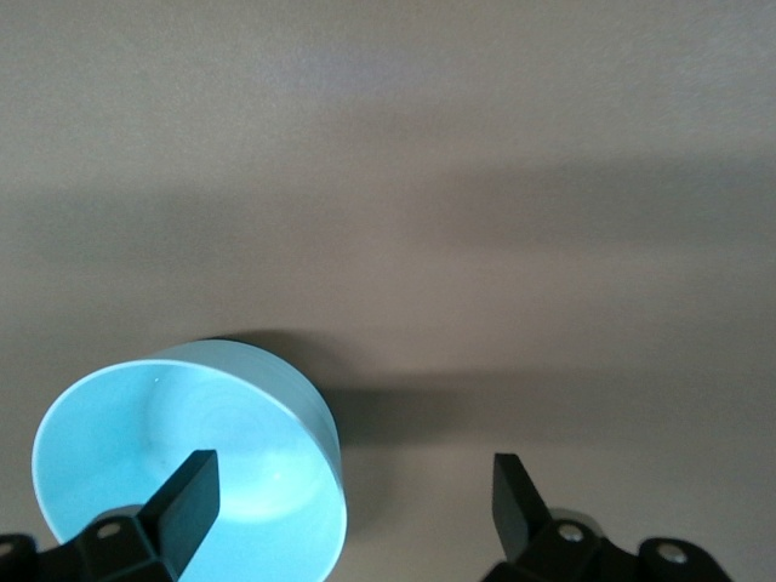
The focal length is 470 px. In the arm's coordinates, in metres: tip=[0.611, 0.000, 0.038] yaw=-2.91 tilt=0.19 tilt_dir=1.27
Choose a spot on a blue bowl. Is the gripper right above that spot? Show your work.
Blue bowl: pixel (249, 449)
Spot straight below the gripper: (374, 403)
Offset right in the image: about -0.057 m
Offset up in the image: about -0.025 m
Image right, in the arm's axes = (cos(yaw), sin(yaw)) = (cos(-2.91), sin(-2.91)) = (-0.973, -0.230)
Image up, in the arm's axes = (-sin(yaw), cos(yaw)) = (0.230, -0.973)
Move = offset right * image right + offset up * image up = -0.057 * (-0.973, -0.230) + (-0.025) * (0.230, -0.973) = (0.050, 0.037) m
New position = tip + move = (0.611, 0.000) + (0.050, 0.037) = (0.661, 0.037) m
Length of the move = sqrt(0.050^2 + 0.037^2) = 0.062 m
Lined up (within 0.02 m)? 0.062 >= 0.02, so no
